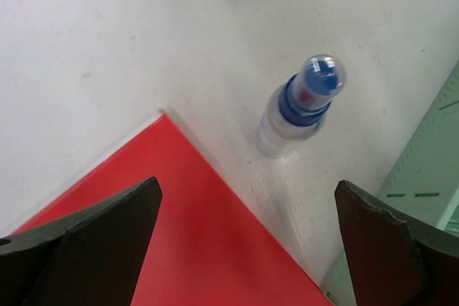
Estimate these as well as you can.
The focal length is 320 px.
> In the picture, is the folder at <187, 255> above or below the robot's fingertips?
The folder at <187, 255> appears below the robot's fingertips in the picture.
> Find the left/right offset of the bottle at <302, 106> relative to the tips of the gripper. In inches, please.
Something like 0.9in to the right.
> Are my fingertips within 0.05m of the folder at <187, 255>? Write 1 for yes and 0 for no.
0
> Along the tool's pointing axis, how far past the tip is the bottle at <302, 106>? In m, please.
Around 0.021m forward.
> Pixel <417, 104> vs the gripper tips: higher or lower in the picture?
Pixel <417, 104> is higher in the picture.
